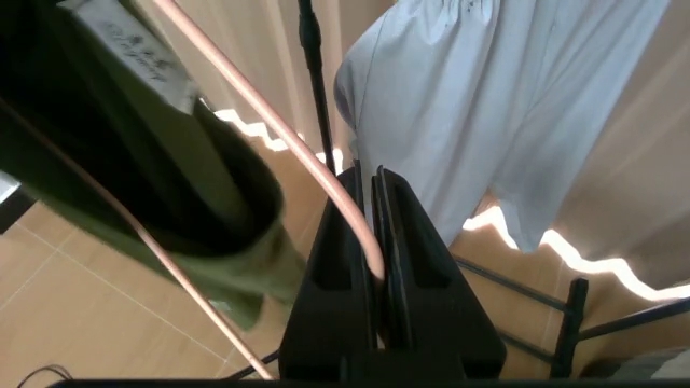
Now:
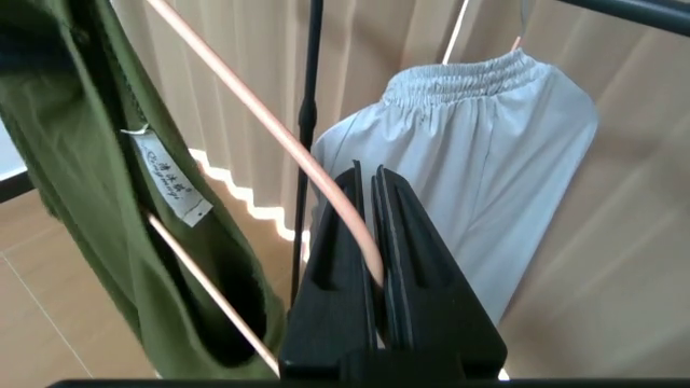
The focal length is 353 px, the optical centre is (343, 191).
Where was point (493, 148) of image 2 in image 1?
[556, 14]
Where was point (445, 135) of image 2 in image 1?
[499, 17]
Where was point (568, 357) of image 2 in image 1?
[631, 212]
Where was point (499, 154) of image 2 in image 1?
[564, 20]
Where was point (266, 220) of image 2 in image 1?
[288, 151]
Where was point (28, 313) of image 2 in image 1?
[106, 294]
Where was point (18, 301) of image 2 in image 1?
[93, 286]
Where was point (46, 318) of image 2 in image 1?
[123, 295]
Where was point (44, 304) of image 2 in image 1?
[116, 284]
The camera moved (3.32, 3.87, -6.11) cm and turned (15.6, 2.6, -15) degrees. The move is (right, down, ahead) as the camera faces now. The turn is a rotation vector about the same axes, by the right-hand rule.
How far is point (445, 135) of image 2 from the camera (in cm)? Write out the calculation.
Same point in image 1: (499, 17)
Lens distortion: small
With the camera's turn undone = (499, 17) rotated by (-15.6, -2.6, 15) degrees = (494, 164)
Disparity in x = 494 − 445 = 49 px
Pixels from centre = 494 − 343 = 151 px
Depth = (focal length × move right − pixels from centre × move ahead) ÷ disparity = (353 × 3.32 − 151 × (-6.11)) ÷ 49 = (1171.96 − (-922.61)) ÷ 49 = 2094.57 ÷ 49 = 42.7 cm
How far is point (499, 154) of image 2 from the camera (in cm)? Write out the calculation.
Same point in image 1: (564, 20)
Lens distortion: small
With the camera's turn undone = (564, 20) rotated by (-15.6, -2.6, 15) degrees = (550, 182)
Disparity in x = 550 − 499 = 51 px
Pixels from centre = 550 − 343 = 207 px
Depth = (focal length × move right − pixels from centre × move ahead) ÷ disparity = (353 × 3.32 − 207 × (-6.11)) ÷ 51 = (1171.96 − (-1264.77)) ÷ 51 = 2436.73 ÷ 51 = 47.8 cm
